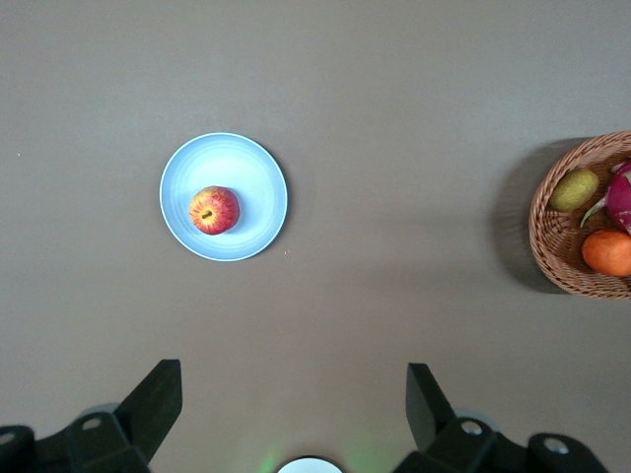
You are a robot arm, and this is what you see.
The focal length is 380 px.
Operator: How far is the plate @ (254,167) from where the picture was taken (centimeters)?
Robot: 60.0cm.
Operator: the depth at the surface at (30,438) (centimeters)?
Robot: 9.9cm.
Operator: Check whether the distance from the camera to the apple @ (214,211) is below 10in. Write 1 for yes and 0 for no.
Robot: 0
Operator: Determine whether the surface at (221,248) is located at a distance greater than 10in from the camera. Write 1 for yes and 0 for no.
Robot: 1
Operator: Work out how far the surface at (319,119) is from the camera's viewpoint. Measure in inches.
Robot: 23.2in.
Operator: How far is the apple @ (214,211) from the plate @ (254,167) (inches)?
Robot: 4.0in.
